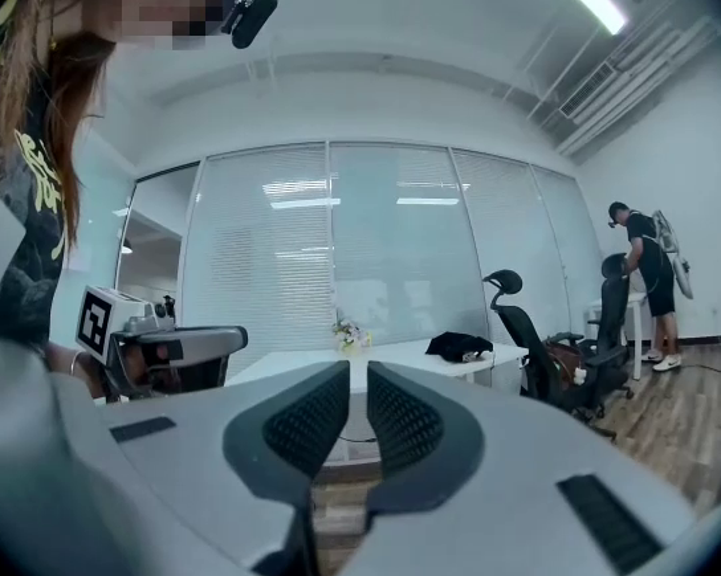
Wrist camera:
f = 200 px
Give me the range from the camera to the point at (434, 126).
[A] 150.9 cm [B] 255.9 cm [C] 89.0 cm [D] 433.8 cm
A
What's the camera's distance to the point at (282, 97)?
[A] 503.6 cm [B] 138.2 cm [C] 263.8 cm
B
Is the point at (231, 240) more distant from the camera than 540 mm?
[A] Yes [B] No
A
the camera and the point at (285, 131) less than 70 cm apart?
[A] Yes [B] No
B
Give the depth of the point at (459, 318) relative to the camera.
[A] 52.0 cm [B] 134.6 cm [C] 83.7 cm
B
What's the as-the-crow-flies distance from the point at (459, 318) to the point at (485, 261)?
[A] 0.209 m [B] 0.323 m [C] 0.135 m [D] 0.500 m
D
